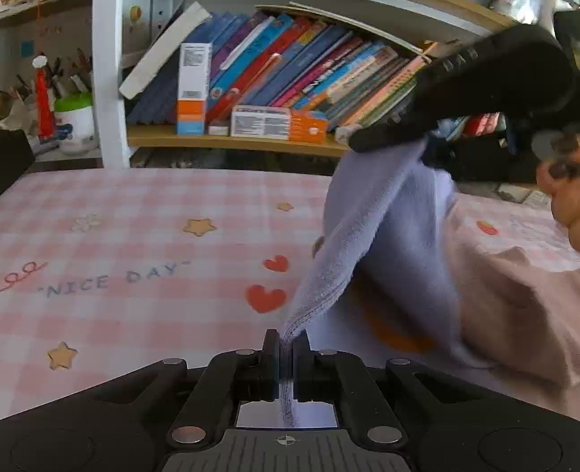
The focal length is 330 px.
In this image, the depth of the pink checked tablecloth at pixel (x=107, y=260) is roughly 28.3 centimetres.
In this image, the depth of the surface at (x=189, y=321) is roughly 24.0 centimetres.
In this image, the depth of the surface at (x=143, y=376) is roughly 7.8 centimetres.
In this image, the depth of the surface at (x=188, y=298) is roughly 25.8 centimetres.
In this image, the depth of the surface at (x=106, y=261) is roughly 28.2 centimetres.
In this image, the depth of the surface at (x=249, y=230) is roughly 34.8 centimetres.
